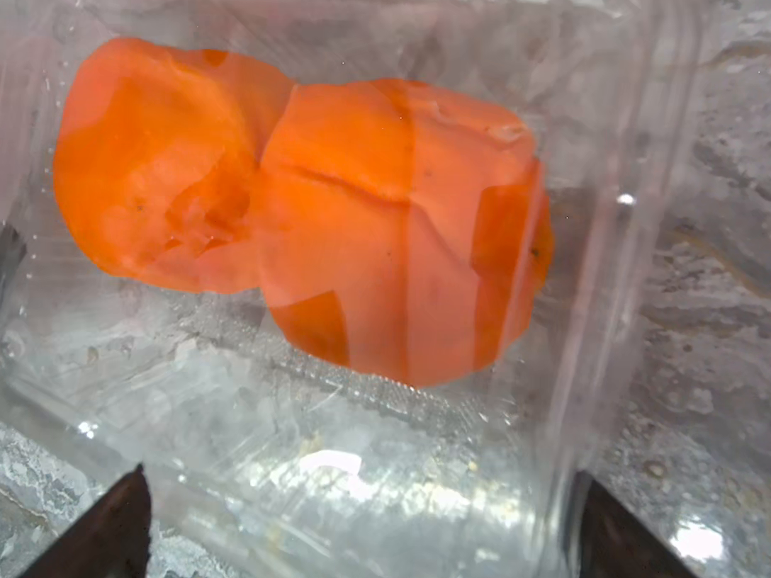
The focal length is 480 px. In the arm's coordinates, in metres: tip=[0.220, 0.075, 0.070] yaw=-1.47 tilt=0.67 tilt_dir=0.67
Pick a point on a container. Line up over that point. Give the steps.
Container: at (381, 494)
Going straight down, the gripper lands at: (426, 414)
Gap right in the picture: about -0.016 m
Gap up in the picture: about -0.027 m
Picture right, in the arm's axes = (cos(yaw), sin(yaw)) = (cos(-1.47), sin(-1.47)) = (0.101, -0.995)
Picture up, in the arm's axes = (-sin(yaw), cos(yaw)) = (0.995, 0.101)
Move = gap right * picture right + gap up * picture up = -0.016 * (0.101, -0.995) + (-0.027) * (0.995, 0.101) = (-0.028, 0.013) m
Goal = tip + move = (0.220, 0.075) + (-0.028, 0.013) = (0.192, 0.088) m
Length of the move = sqrt((-0.028)^2 + 0.013^2) = 0.031 m
Lined up before moving (within 0.02 m)? 0.031 >= 0.02, so no
